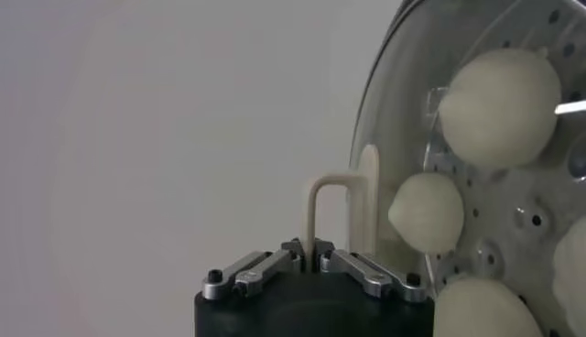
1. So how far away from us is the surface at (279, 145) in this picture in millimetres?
481 mm.
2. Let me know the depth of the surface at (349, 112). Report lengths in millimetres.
483 mm.
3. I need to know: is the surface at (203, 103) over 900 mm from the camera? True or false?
False.
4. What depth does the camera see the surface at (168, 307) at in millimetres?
500 mm.
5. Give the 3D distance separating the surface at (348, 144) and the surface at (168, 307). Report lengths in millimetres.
403 mm.
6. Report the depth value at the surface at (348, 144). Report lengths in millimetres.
490 mm.
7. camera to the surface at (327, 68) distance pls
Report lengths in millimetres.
473 mm.
